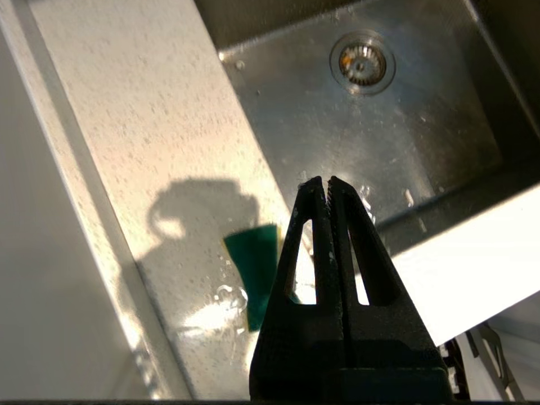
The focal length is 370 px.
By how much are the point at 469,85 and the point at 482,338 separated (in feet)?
2.351

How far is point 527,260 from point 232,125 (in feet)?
1.108

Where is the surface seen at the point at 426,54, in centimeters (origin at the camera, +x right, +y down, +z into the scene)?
(27.8, -26.2, 62.9)

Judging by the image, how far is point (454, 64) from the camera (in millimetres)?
627

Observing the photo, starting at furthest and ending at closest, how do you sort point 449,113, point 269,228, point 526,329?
point 526,329 > point 449,113 > point 269,228

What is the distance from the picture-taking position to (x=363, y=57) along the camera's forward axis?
0.631m

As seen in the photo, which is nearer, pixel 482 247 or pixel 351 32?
pixel 482 247

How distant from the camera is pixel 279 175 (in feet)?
1.920

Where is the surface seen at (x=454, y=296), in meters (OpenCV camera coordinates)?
(0.184, 0.094, 0.350)

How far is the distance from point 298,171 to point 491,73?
39.5 cm

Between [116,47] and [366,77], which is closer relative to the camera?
[116,47]

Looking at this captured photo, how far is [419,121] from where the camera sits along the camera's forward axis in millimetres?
610

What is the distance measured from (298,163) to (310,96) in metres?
0.122

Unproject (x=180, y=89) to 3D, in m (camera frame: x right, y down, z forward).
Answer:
(-0.085, -0.108, 0.358)

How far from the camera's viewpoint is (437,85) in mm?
621

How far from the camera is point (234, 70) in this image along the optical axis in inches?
24.58

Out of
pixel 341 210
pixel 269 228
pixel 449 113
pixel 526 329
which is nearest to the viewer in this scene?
pixel 341 210

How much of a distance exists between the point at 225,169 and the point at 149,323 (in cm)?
15.2

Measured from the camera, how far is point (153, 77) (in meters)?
0.356

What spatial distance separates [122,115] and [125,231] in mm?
107

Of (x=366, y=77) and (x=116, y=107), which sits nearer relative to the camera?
(x=116, y=107)

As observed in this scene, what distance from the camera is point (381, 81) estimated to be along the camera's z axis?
0.622 meters

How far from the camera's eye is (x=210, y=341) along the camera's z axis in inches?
13.37
